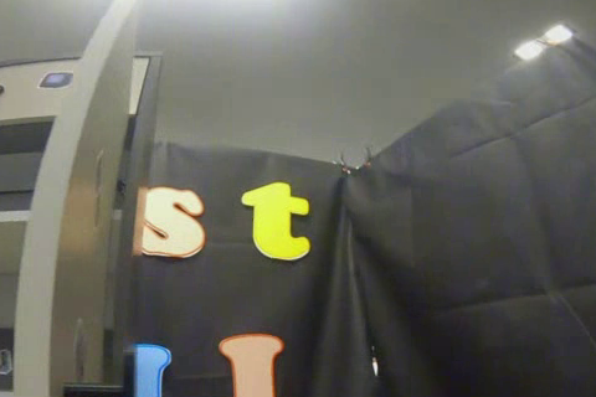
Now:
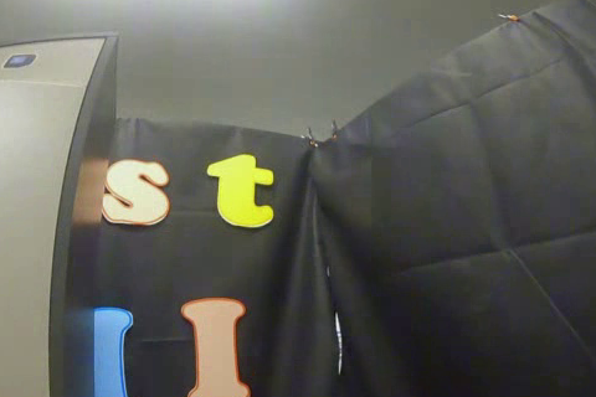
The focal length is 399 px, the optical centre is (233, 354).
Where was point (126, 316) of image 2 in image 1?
[164, 353]
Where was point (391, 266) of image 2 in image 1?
[433, 303]
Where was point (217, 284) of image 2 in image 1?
[255, 319]
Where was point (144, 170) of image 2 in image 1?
[179, 199]
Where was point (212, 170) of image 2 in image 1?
[247, 199]
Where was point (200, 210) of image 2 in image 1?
[236, 241]
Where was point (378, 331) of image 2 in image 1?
[418, 368]
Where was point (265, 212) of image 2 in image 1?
[301, 244]
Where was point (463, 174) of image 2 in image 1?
[508, 212]
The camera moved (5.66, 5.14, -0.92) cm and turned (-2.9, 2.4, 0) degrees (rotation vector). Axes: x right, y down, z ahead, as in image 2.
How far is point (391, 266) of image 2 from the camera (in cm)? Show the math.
In image 1: (433, 303)
Lens distortion: too large to triangulate
Depth by eye ≈ 78.2 cm
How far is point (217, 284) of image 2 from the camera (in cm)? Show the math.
In image 1: (255, 319)
Lens distortion: too large to triangulate
Depth by eye ≈ 102.1 cm
